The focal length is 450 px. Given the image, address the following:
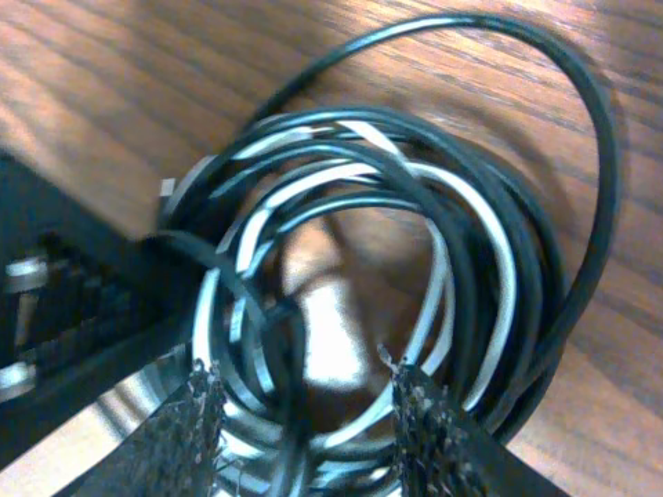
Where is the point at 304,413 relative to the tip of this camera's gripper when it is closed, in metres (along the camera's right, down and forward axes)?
(-0.001, 0.018, 0.047)

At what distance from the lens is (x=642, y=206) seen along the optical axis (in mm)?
125

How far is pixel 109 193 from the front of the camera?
16.4 cm

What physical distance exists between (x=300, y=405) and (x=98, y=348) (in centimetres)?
5.9

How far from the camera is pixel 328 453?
0.425 feet

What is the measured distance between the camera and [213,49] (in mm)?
157

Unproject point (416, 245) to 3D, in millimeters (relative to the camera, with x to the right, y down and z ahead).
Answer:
(25, -1, 137)

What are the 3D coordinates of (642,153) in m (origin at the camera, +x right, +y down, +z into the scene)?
(0.083, -0.025, 0.125)

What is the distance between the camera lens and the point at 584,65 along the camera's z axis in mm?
130

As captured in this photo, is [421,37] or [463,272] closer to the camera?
[463,272]

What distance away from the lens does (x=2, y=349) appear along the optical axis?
0.07 meters

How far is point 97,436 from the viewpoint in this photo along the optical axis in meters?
0.16

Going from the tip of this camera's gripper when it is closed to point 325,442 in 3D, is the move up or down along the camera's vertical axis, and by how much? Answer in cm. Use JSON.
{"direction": "down", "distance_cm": 2.1}

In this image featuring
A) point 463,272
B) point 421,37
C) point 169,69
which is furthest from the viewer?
point 169,69

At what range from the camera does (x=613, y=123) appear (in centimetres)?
12.7

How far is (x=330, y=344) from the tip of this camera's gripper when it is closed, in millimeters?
47

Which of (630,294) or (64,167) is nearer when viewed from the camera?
(630,294)

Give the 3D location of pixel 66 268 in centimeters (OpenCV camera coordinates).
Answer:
(-5.6, 0.4, 9.0)

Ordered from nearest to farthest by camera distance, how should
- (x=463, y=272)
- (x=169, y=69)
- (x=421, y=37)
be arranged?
(x=463, y=272) < (x=421, y=37) < (x=169, y=69)

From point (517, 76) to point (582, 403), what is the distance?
0.09 metres

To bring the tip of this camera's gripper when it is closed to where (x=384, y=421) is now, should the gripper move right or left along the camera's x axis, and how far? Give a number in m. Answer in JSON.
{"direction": "right", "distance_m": 0.023}

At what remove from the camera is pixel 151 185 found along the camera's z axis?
16.0 centimetres

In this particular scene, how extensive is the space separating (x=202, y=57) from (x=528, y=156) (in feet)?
0.38

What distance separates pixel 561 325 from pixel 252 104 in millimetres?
116

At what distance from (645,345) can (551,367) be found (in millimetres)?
24

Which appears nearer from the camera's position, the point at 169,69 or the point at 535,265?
the point at 535,265
